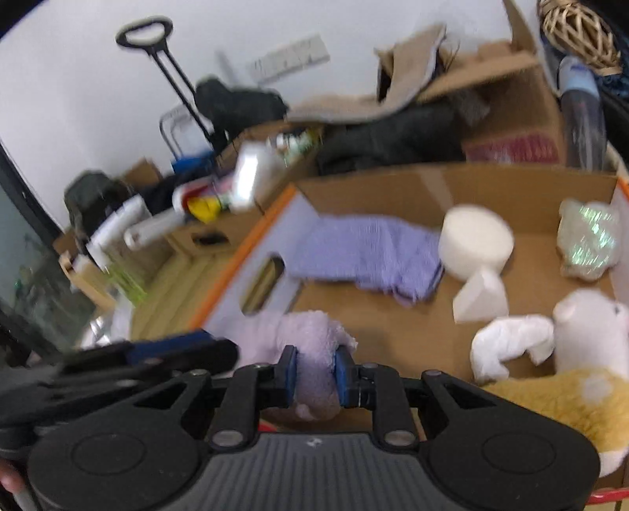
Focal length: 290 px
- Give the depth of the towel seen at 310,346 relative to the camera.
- Close to 133 millimeters.
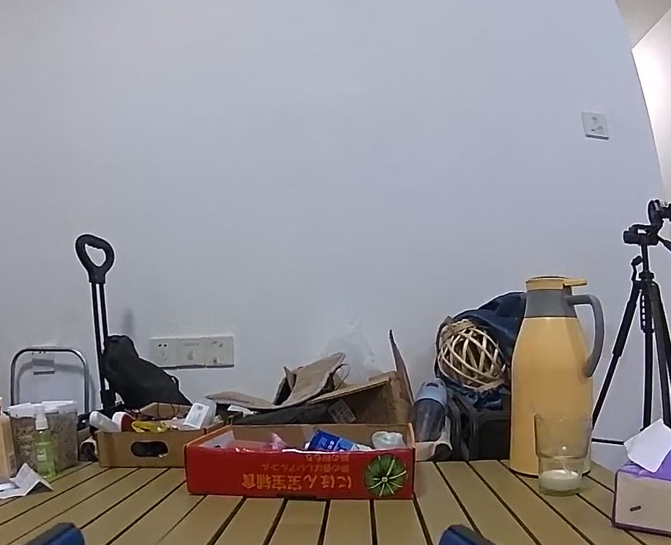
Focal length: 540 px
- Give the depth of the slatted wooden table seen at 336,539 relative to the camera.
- Close to 530 millimeters.
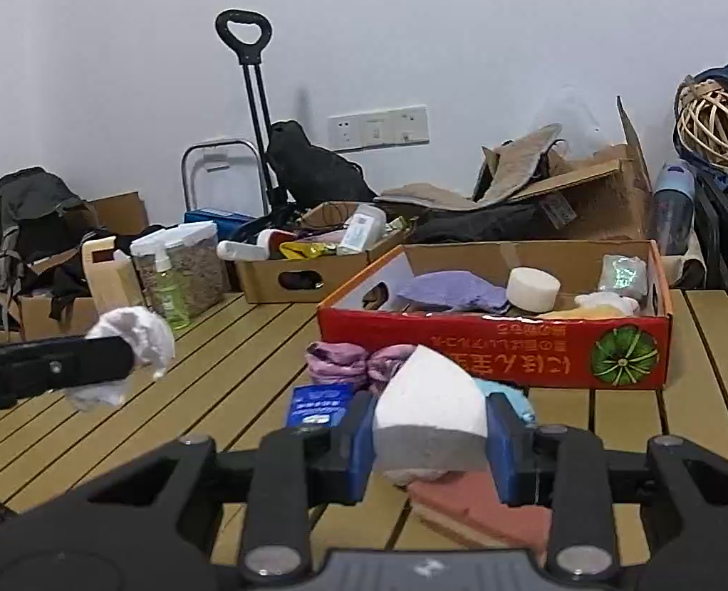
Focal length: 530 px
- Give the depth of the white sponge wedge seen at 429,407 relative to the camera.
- Close to 134 millimeters.
